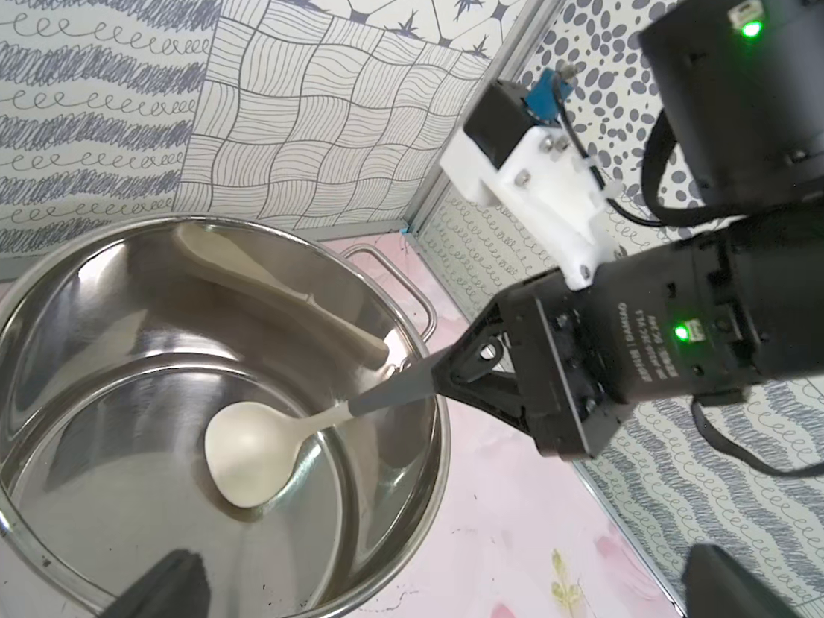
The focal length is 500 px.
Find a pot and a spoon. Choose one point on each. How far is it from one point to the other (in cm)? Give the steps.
Pot: pixel (173, 317), depth ~ 41.1 cm
Spoon: pixel (252, 435), depth ~ 44.4 cm
Difference across the image ~ 11.3 cm
Depth difference = 44.4 - 41.1 = 3.3 cm
Straight-line distance = sqrt(difference across the image**2 + depth difference**2) = sqrt(11.3**2 + 3.3**2) = 11.8 cm
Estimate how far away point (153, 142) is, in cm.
46.5
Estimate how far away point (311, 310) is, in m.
0.435
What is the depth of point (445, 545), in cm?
48.7
